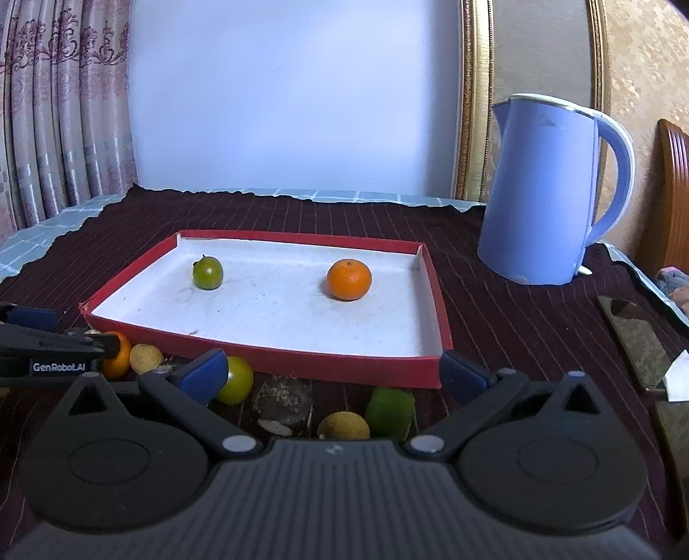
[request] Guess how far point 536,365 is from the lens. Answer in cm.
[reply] The camera is 22.5 cm from point 536,365.
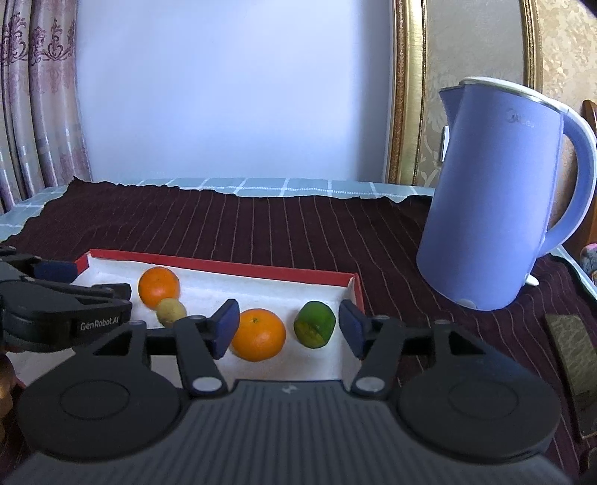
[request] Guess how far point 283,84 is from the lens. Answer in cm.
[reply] The camera is 68.6 cm from point 283,84.
